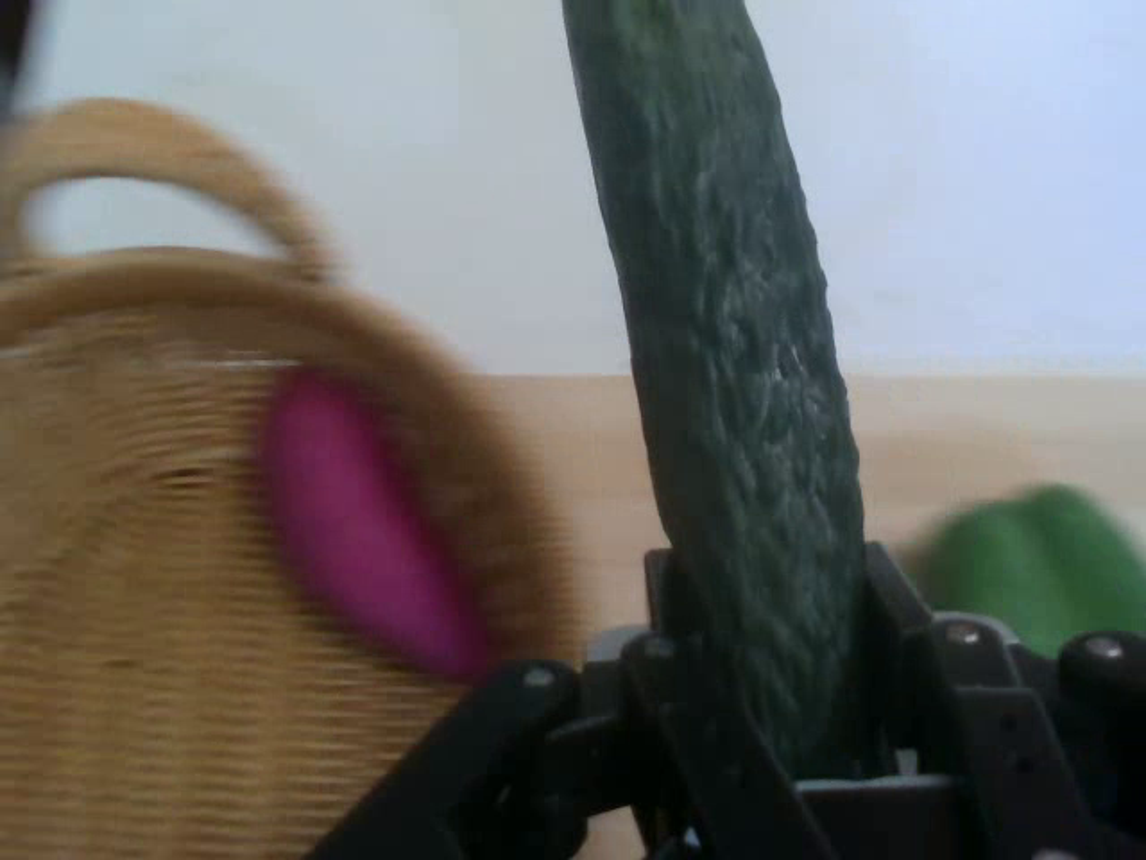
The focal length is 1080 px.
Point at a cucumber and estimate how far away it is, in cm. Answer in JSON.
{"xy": [735, 411], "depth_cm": 14.5}
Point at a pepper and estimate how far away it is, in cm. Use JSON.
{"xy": [1039, 567], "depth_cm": 29.8}
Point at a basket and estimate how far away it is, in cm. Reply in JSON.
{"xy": [163, 627], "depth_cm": 33.6}
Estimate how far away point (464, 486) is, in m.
0.336
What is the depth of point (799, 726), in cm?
14.5
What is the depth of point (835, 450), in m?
0.152
